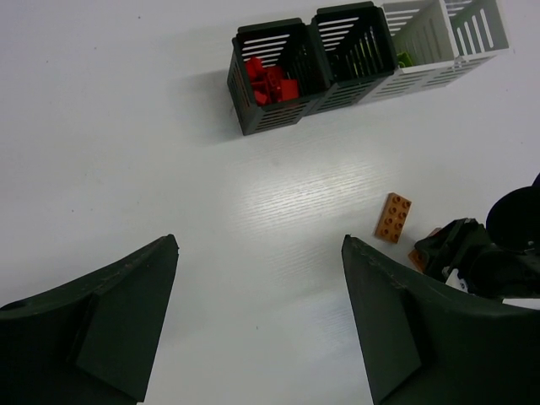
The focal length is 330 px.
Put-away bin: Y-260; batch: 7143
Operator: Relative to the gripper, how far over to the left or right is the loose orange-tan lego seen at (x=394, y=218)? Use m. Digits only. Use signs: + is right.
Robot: 0.173
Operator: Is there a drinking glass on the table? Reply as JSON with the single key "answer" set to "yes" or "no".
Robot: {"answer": "no"}
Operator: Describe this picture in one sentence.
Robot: A pale tabletop holds a row of black and white slotted baskets, some with coloured pieces inside, while orange-tan bricks lie near a dark device on the right and two black gripper fingers reach in from below.
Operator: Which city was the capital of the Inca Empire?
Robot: The capital of the Inca Empire was Cusco.
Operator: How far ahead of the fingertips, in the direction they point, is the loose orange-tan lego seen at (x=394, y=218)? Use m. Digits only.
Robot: 0.190
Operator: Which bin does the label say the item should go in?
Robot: Bin Y-260
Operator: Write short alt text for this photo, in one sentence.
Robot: Black gripper fingers over a white table with small baskets and toy bricks.
